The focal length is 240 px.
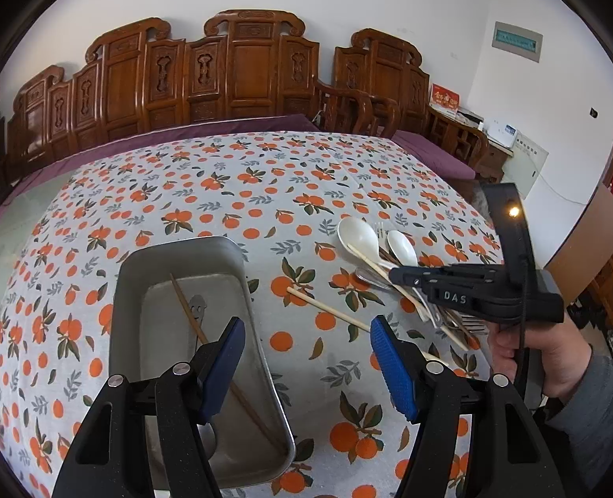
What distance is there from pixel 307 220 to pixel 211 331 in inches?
8.01

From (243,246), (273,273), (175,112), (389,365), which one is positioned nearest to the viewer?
(389,365)

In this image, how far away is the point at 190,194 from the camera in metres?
0.363

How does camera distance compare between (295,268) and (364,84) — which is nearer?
(295,268)

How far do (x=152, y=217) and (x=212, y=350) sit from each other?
1.023ft

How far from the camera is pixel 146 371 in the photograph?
16.3 centimetres

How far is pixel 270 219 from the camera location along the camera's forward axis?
338 millimetres

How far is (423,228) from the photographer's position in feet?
1.239

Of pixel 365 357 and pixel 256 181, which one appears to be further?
pixel 256 181

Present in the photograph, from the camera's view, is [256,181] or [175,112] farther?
[175,112]

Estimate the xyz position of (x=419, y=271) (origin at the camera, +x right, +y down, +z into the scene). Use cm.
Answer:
(11.5, 2.2, 22.7)

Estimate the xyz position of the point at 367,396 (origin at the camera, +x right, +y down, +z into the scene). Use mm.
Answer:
(54, 130, 181)

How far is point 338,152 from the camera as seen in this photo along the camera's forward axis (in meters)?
0.560

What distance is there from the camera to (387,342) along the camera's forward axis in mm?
97

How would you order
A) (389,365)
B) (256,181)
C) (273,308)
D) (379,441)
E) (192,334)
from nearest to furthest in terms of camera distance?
(389,365)
(379,441)
(192,334)
(273,308)
(256,181)

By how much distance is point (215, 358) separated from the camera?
8.4 centimetres

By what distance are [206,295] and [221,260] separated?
0.040m

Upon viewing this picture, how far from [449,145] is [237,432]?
5.299ft

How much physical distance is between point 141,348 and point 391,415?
0.791 feet

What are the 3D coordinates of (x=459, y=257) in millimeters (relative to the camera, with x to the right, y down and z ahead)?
(250, 11, 339)

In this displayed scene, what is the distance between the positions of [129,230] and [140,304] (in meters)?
0.147

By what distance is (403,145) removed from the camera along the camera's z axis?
99.4 centimetres

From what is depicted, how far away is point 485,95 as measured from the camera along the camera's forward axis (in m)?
1.244
